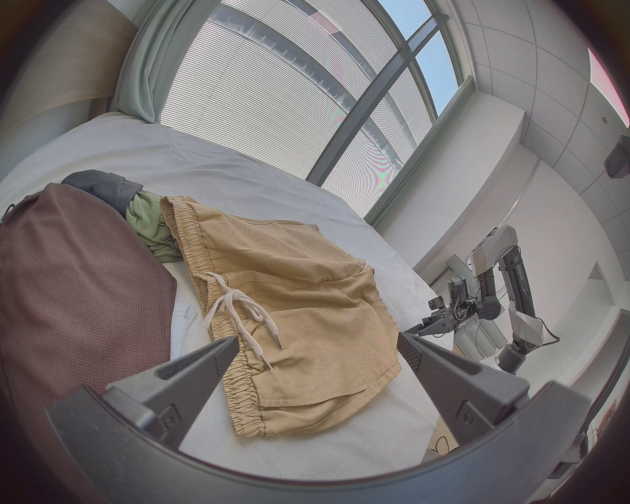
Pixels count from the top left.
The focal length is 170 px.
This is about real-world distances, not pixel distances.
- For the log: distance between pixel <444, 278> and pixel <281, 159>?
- Approx. 251.1 cm
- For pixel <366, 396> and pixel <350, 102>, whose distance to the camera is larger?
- Pixel <350, 102>
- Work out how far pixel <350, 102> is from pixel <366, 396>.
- Approx. 179.8 cm
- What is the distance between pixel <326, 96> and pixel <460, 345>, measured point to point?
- Approx. 311.6 cm
